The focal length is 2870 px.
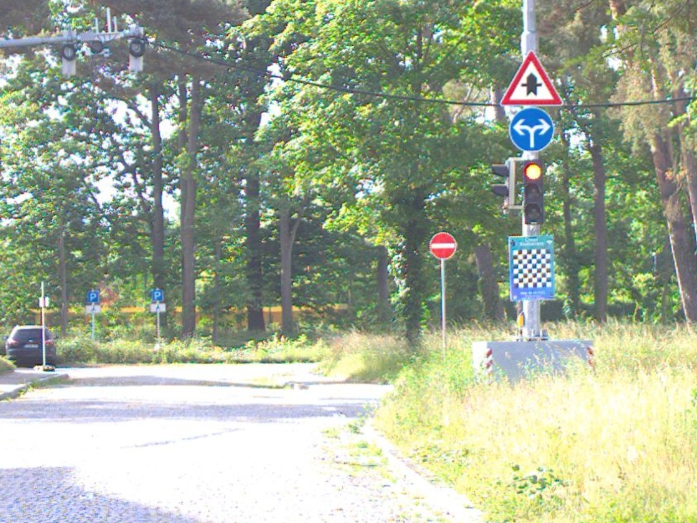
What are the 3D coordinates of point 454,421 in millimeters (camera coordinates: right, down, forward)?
(1101, 1648, 29772)

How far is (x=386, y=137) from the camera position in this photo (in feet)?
215

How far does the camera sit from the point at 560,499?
2121 cm

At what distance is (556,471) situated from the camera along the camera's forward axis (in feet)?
71.1

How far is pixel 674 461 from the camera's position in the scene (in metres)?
20.1

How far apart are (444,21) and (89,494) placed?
43543 millimetres

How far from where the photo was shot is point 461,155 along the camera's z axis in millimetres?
65474

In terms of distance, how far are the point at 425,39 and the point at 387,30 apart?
227 centimetres

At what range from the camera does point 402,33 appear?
226 ft

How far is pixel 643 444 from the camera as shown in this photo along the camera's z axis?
2225 cm

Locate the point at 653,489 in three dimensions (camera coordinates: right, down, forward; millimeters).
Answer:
(2123, 1575, 19983)

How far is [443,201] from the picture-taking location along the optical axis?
2718 inches

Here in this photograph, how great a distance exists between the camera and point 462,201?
68568mm

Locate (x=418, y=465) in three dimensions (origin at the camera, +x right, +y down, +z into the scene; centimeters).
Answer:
(73, 211, 2985)

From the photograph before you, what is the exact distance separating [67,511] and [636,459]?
4457 mm
